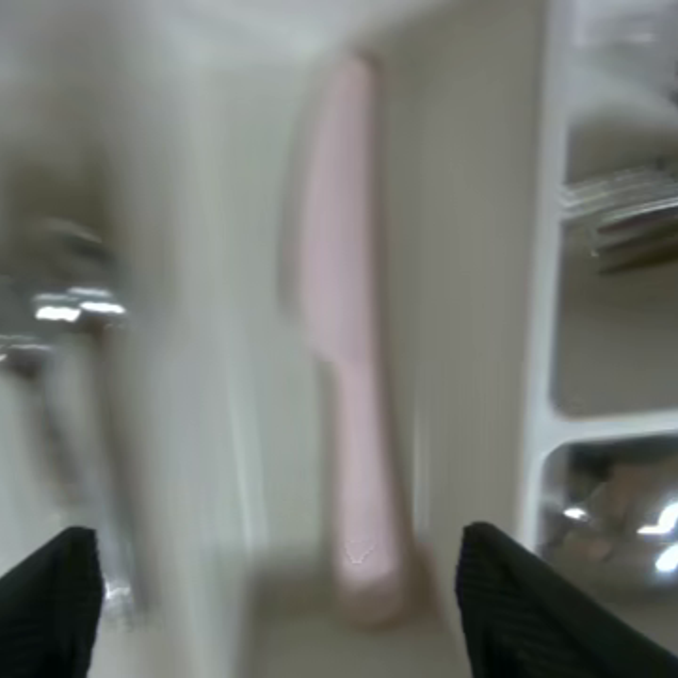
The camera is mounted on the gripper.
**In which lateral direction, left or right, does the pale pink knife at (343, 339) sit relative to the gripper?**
My answer: right.

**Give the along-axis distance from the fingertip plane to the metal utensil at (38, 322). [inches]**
Something like 3.0 in.

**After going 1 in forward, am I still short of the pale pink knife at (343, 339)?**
Yep.

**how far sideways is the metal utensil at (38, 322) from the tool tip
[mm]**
Just about 65 mm to the left.

